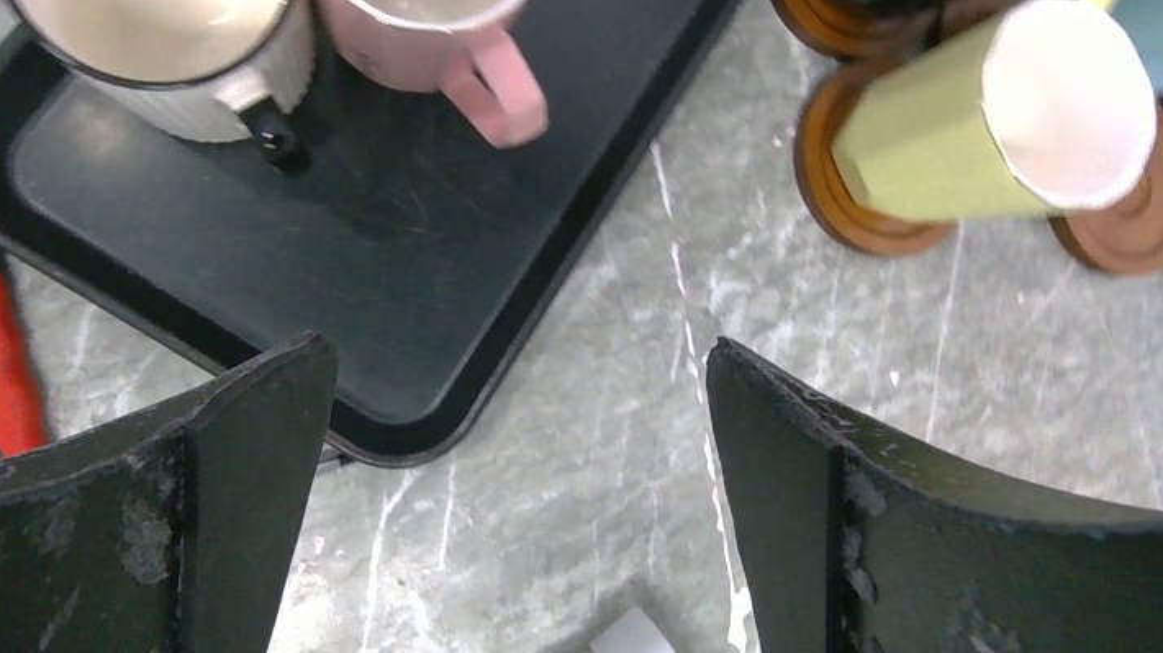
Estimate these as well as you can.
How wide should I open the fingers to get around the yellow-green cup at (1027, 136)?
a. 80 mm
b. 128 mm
a.
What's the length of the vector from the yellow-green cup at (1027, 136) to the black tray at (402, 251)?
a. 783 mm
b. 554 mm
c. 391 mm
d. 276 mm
d.
